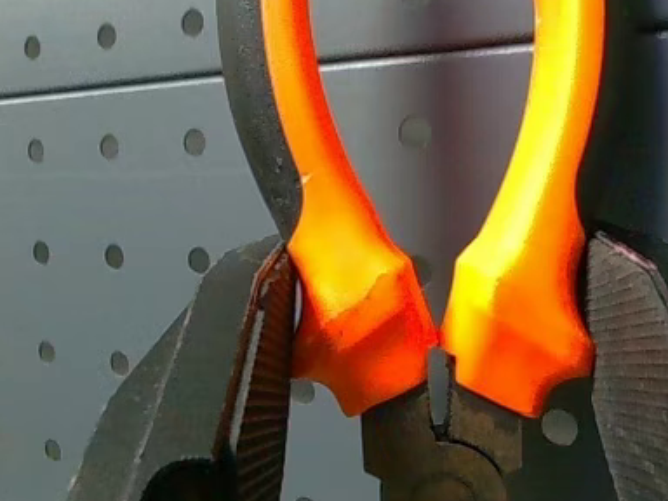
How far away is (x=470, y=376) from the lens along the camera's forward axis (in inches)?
3.38

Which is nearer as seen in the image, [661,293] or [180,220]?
[661,293]

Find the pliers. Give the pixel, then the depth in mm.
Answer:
[517, 287], 83 mm

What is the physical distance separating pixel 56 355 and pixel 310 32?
12.3 cm

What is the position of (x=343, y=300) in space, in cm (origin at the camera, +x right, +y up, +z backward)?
(0.1, -0.6, -8.5)

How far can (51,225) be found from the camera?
17.3cm

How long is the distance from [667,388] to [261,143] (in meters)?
0.054

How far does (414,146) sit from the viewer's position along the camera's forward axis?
122 millimetres

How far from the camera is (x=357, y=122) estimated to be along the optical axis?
12.8 centimetres

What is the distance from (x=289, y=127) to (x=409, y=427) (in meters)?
0.041

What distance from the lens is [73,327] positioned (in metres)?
0.172

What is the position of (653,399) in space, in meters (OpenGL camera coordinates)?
(0.034, -0.016, -0.072)

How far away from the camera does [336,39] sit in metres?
0.127

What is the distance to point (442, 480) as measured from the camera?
0.088 meters

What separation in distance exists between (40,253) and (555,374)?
137 millimetres

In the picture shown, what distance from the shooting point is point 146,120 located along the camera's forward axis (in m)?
0.152

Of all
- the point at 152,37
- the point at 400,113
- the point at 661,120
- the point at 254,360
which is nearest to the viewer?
the point at 254,360

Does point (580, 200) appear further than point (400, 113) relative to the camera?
No
